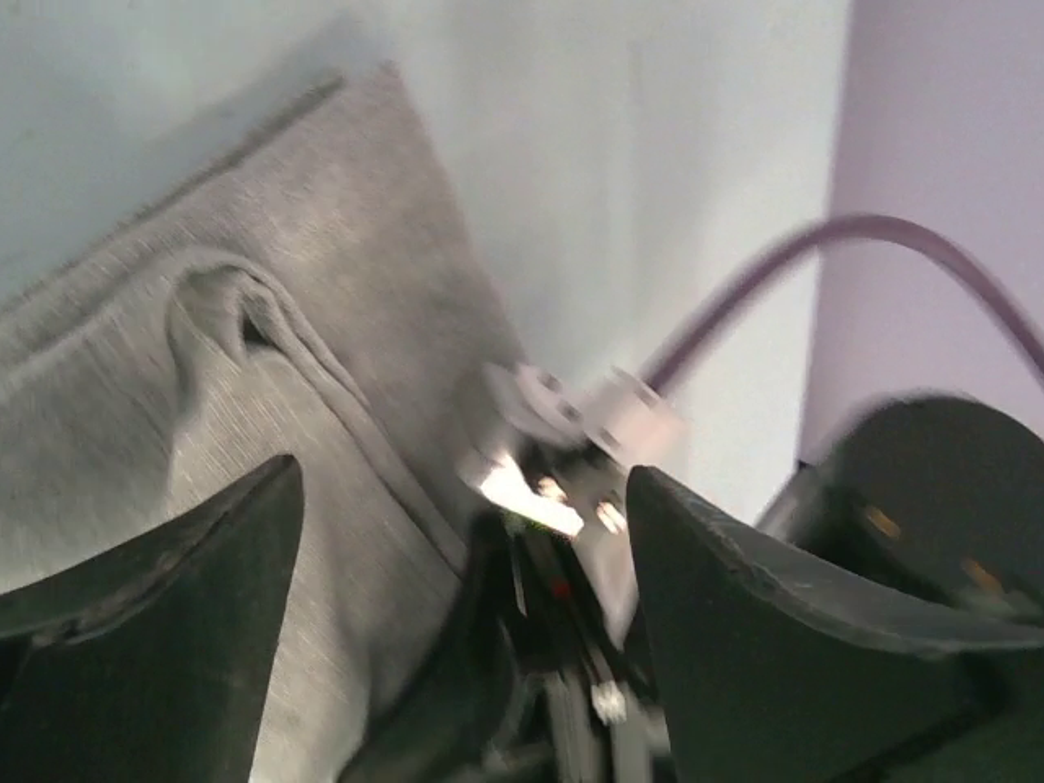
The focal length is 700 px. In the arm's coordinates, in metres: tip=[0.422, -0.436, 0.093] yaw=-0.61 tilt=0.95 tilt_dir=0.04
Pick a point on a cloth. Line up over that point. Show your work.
Cloth: at (271, 327)
Spot straight below the gripper: (300, 409)
Gap right in the image ≈ -0.008 m
Gap up in the image ≈ 0.025 m
Image right, in the arm's axes = (cos(yaw), sin(yaw)) = (cos(-0.61), sin(-0.61)) = (0.820, -0.573)
Image up, in the arm's axes = (-sin(yaw), cos(yaw)) = (0.573, 0.820)
Move = gap right × image right + gap up × image up = -0.008 × (0.820, -0.573) + 0.025 × (0.573, 0.820) = (0.008, 0.025) m
Goal = tip + move = (0.422, -0.436) + (0.008, 0.025) = (0.430, -0.411) m
Distance to move = √(0.008² + 0.025²) = 0.026 m
Lined up to begin with (within 0.02 m)? 0.026 ≥ 0.02, so no
